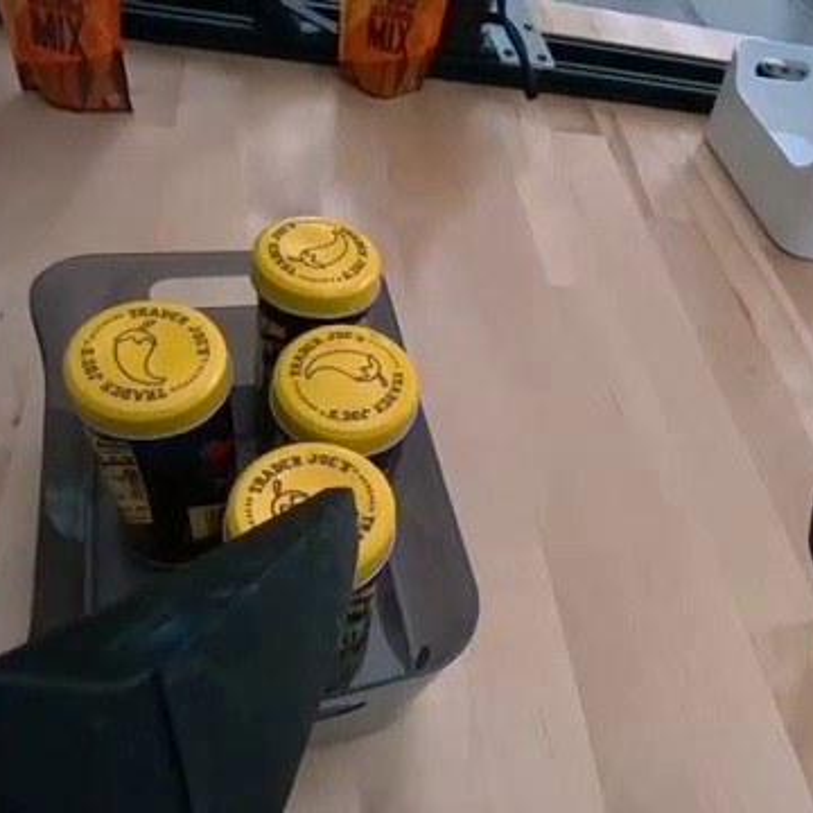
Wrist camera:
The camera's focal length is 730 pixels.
<question>Viewed from the camera, which direction does the yellow-lidded brown jar at (145, 357) move if it trades places with the yellow-lidded spice jar at (346, 382): right or left?</question>
<answer>right</answer>
<question>From the camera's view, would pushing the yellow-lidded brown jar at (145, 357) on its right side make it slide toward the yellow-lidded spice jar at (346, 382)?</question>
<answer>no</answer>
